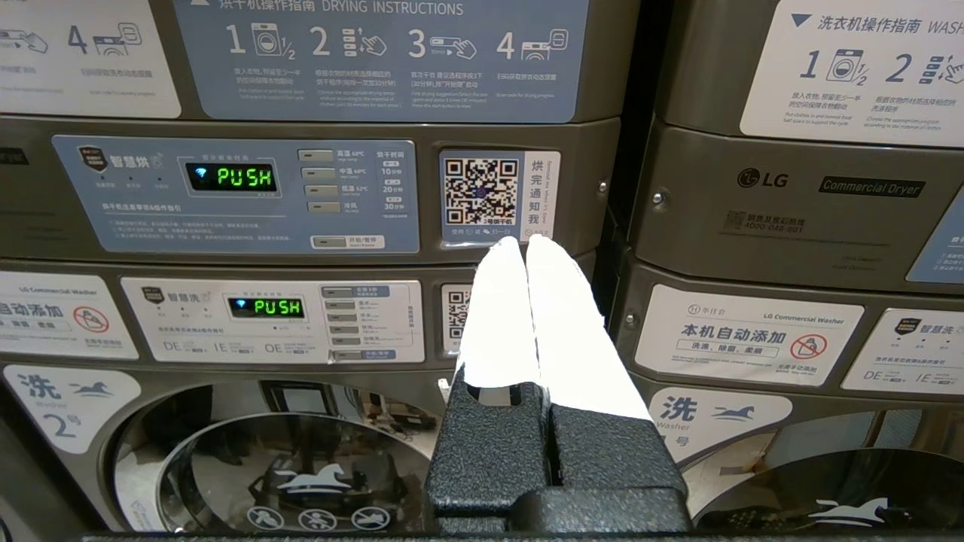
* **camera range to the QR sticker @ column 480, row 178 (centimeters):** 40.9
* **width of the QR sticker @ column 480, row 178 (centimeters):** 6.2
